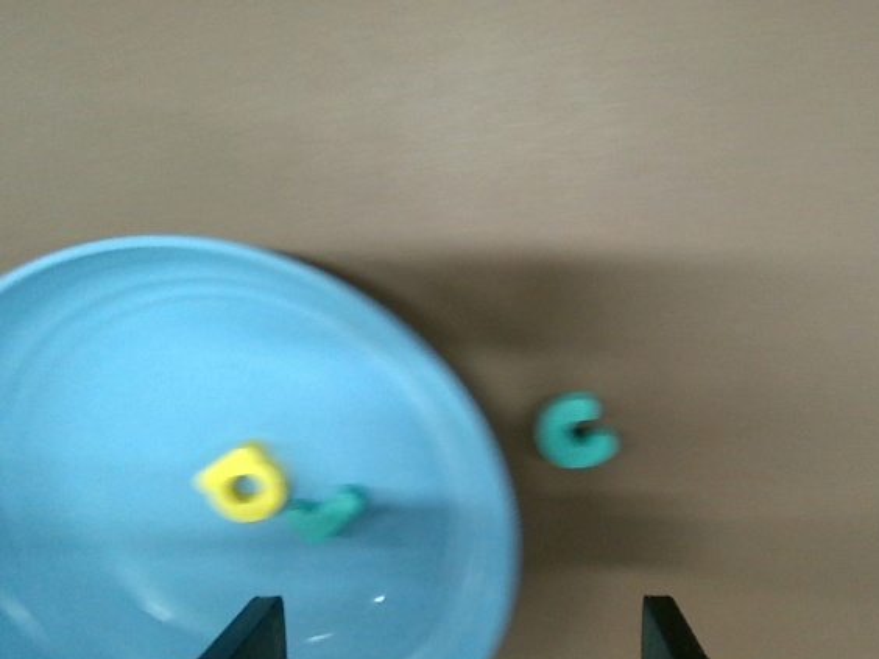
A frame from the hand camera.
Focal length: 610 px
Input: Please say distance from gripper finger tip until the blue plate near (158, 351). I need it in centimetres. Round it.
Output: 13
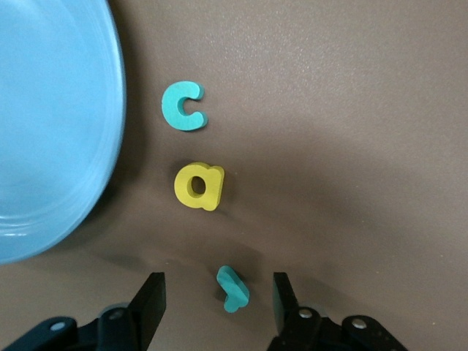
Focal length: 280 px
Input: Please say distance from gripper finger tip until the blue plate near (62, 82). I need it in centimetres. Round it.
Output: 14
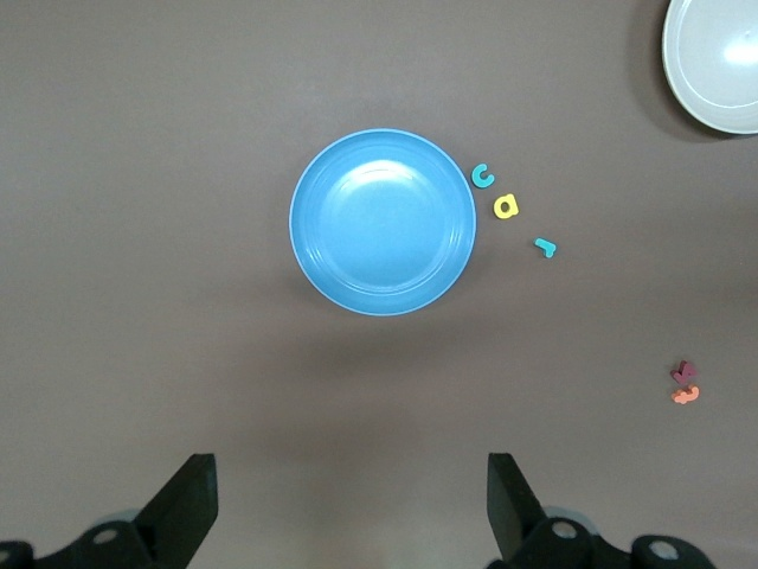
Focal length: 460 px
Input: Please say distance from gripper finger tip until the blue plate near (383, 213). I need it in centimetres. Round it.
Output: 37
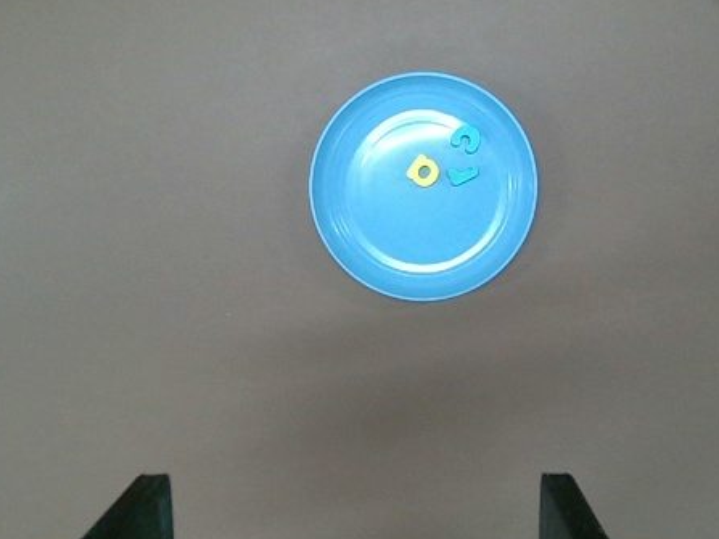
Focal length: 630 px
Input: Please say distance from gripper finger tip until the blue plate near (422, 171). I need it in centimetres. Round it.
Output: 41
